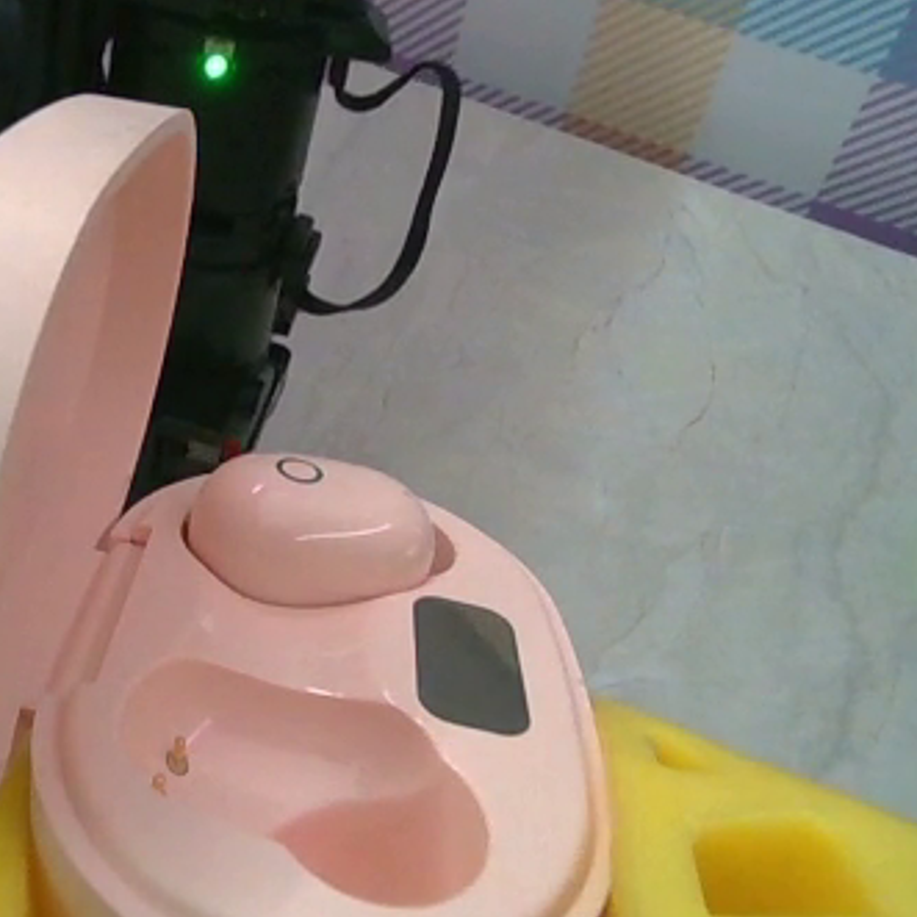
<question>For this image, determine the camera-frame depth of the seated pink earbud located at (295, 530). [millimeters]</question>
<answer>~87 mm.</answer>
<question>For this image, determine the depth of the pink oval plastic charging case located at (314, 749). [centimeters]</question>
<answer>~7.3 cm.</answer>
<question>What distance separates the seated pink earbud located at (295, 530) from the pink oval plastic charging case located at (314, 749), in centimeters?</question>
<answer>~1.9 cm.</answer>
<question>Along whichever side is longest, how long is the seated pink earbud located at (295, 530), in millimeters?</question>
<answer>~20 mm.</answer>
